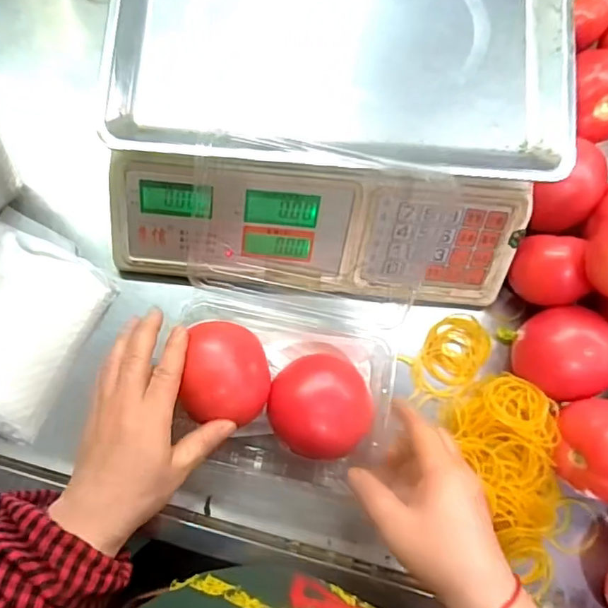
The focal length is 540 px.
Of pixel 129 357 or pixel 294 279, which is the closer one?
pixel 129 357

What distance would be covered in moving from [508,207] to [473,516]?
0.761 ft

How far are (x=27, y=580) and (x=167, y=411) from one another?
0.437 feet

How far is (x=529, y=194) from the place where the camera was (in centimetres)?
44.2

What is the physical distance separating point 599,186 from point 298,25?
0.275 metres

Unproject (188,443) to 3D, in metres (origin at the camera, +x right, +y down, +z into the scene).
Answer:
(-0.084, 0.101, 0.374)

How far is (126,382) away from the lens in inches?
14.49

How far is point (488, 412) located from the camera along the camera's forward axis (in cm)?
44.7

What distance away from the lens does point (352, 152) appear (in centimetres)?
41.3

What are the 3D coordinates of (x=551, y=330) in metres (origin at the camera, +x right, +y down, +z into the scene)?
(0.193, 0.022, 0.463)

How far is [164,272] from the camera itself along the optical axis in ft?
1.544

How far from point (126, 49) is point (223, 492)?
35.6cm

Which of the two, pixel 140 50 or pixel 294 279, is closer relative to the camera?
pixel 140 50

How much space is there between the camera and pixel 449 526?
340mm

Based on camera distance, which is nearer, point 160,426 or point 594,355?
point 160,426

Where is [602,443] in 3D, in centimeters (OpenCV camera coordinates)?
(21.2, 10.2, 42.1)

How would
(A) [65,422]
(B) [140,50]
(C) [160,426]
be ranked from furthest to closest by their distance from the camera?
(A) [65,422] → (B) [140,50] → (C) [160,426]

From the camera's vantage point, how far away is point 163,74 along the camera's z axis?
0.402 metres

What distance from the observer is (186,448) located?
37.2cm

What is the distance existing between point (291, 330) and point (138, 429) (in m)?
0.174

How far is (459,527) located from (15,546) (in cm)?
27.0

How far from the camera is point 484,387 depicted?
1.557ft

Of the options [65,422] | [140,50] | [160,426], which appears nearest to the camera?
[160,426]
